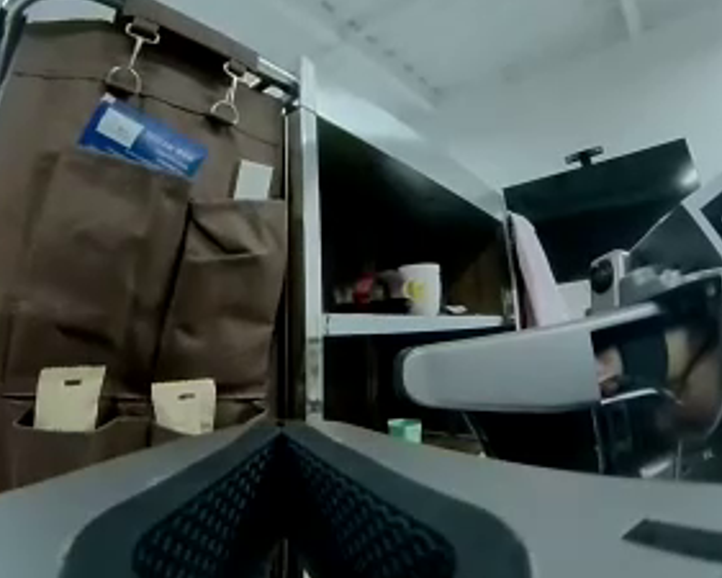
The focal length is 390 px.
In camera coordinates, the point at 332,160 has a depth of 55.0 cm.
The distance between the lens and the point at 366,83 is 315.2 cm.
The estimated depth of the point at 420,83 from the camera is 344.0 cm.
